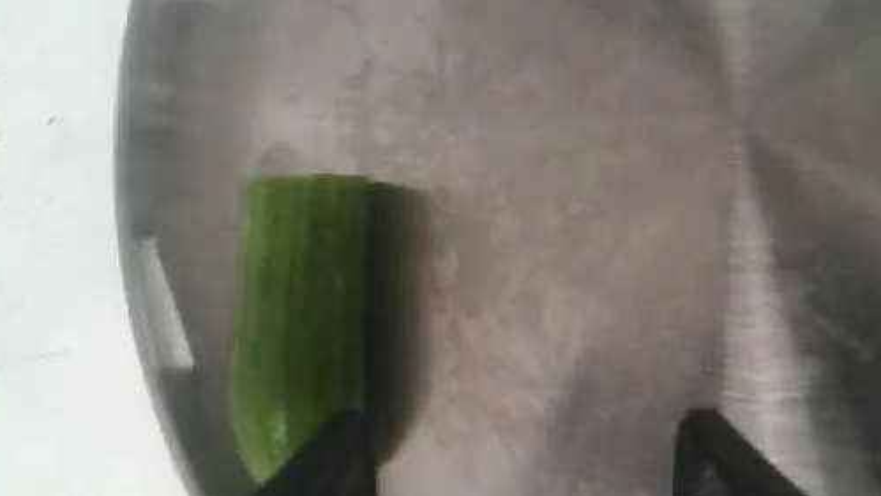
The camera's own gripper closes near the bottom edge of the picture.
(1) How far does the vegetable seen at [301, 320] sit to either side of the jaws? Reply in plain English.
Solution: Measured left/right from the fingertips, the vegetable seen at [301, 320] sits 4.1 centimetres to the left.
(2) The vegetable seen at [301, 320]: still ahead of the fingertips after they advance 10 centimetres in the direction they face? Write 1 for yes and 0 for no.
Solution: 0
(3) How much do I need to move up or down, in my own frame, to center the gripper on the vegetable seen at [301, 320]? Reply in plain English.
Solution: From the hand camera's perspective, the vegetable seen at [301, 320] is offset from the gripper centerline by 0.1 centimetres up.
